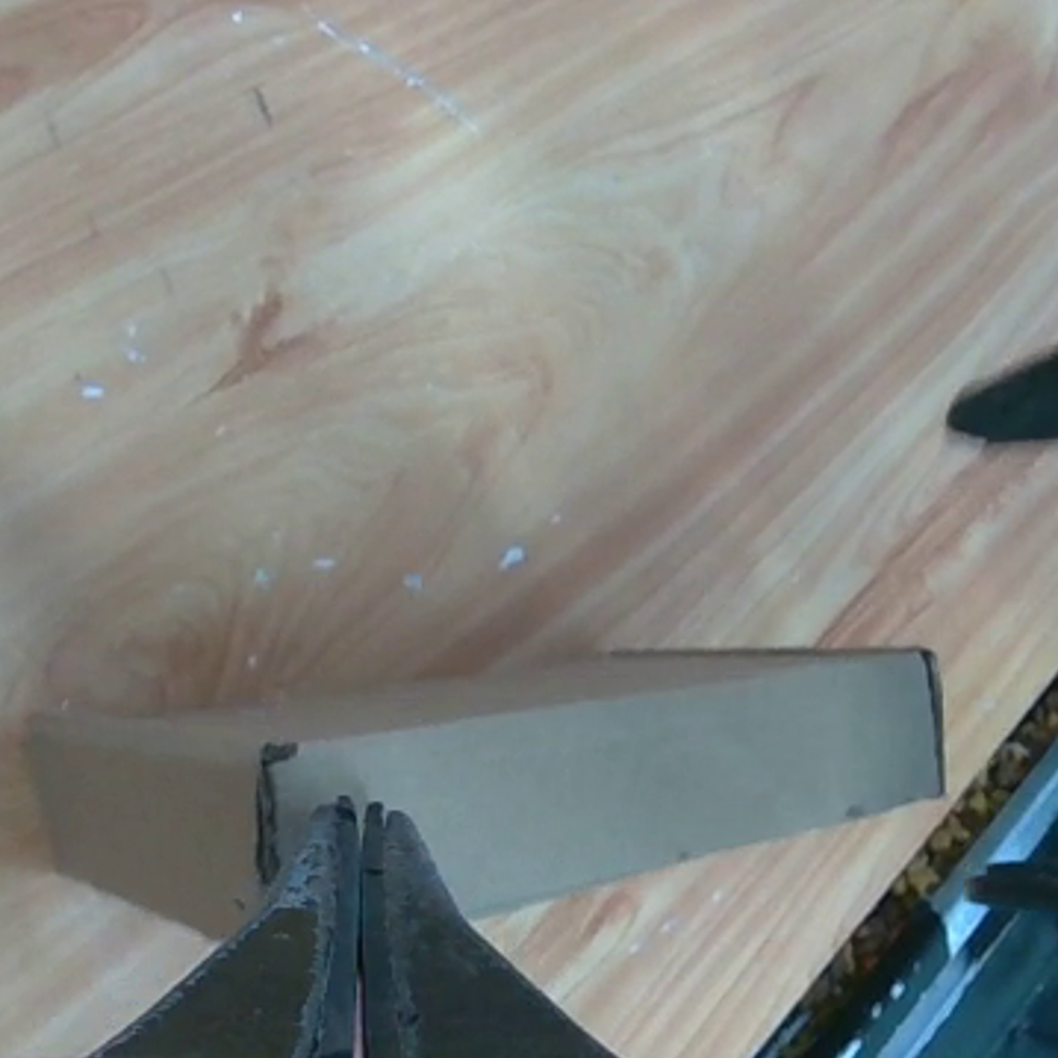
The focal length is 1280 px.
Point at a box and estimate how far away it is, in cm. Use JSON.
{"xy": [587, 770], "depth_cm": 17.3}
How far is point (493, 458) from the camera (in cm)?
27.4
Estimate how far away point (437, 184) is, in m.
0.269
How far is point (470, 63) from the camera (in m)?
0.275
